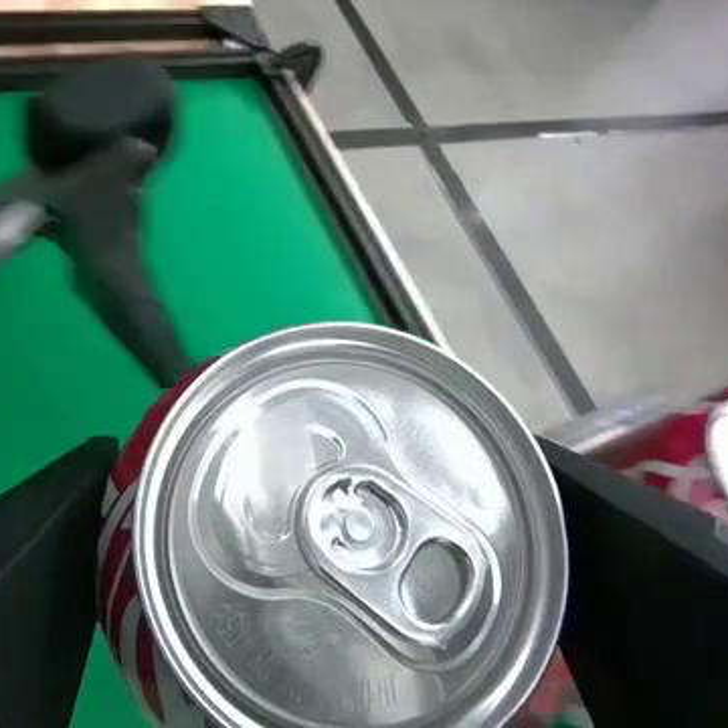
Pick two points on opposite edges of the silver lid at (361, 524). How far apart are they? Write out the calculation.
Real size ≈ 5.3 cm
Opposite edges: (134, 524), (563, 524)
Apparent size = 563 - 134 = 429 px
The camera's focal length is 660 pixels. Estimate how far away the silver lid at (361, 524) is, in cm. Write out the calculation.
Depth = focal length × real size / apparent size = 660 × 5.3 / 429 = 8.2 cm
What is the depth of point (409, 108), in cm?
212.6
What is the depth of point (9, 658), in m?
0.07
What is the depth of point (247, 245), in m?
0.55
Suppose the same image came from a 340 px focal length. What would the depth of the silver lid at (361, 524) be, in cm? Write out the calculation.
Depth = focal length × real size / apparent size = 340 × 5.3 / 429 = 4.2 cm
